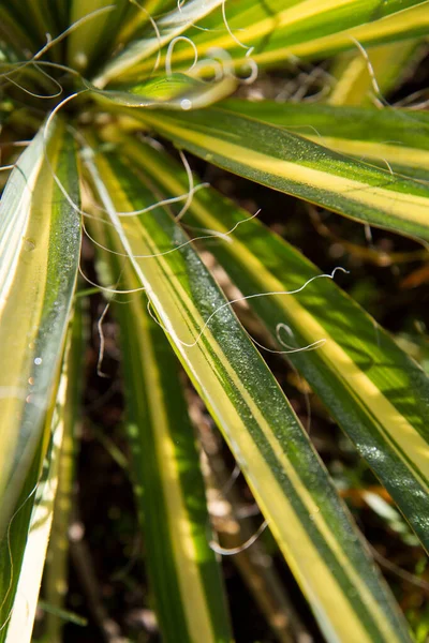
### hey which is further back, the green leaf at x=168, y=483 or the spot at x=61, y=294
The green leaf at x=168, y=483

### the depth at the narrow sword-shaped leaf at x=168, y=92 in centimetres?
32.3 cm

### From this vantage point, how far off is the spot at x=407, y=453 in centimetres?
33.7 cm

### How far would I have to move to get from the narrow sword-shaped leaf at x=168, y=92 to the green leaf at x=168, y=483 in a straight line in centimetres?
18.8 cm

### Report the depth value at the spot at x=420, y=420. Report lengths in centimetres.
34.7 cm

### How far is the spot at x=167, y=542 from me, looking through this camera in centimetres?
39.8 cm

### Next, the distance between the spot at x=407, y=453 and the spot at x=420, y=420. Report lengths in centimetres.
1.8 cm

